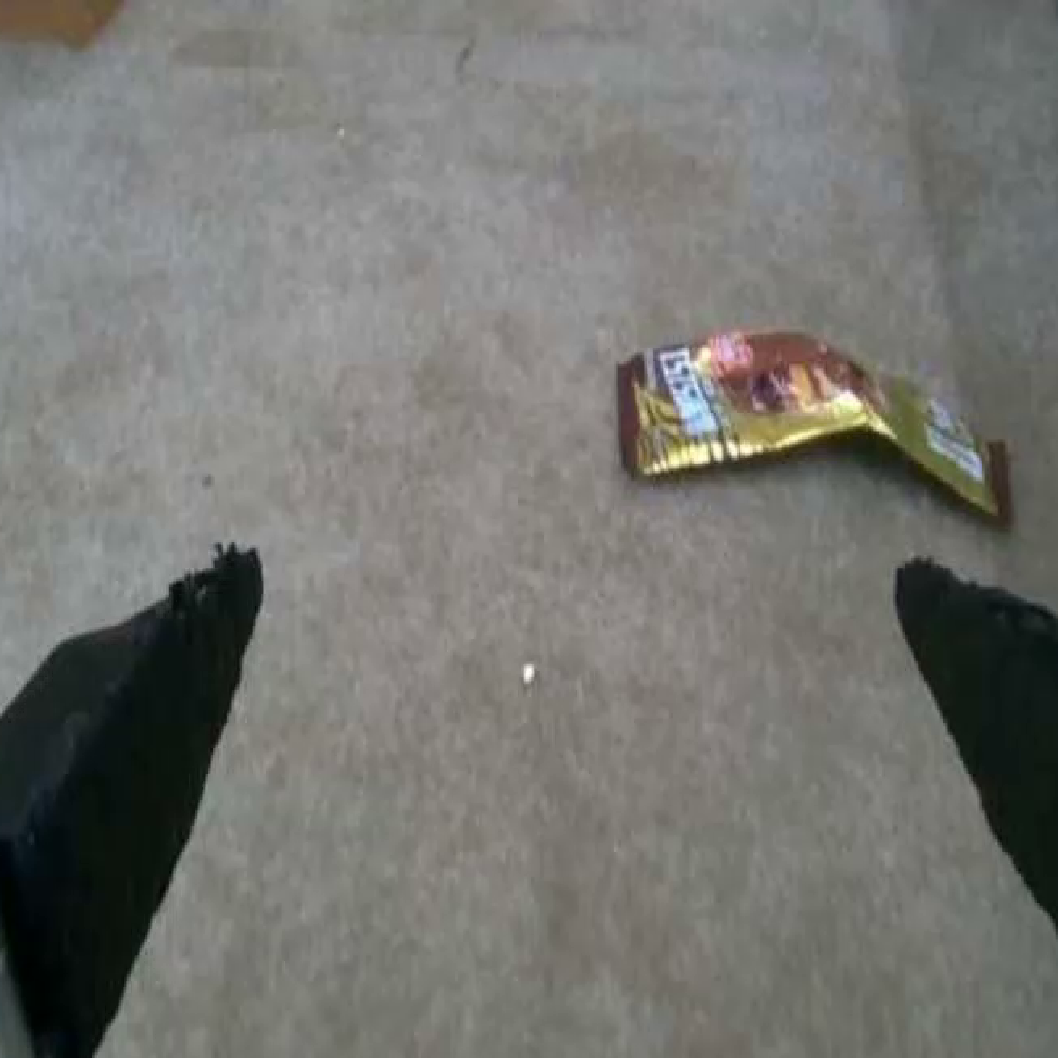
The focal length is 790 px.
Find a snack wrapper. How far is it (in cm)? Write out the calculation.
Pixel: (792, 404)
Opposite edges: (617, 392), (1000, 443)
Size in the image = √((1000 − 617)² + (443 − 392)²) = 386 px
Physical size ≈ 20.7 cm
Distance = focal length × physical size ÷ size in the image = 790 × 20.7 ÷ 386 = 42.4 cm
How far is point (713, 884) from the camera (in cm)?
32.2
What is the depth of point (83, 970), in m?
0.076
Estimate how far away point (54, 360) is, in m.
0.499
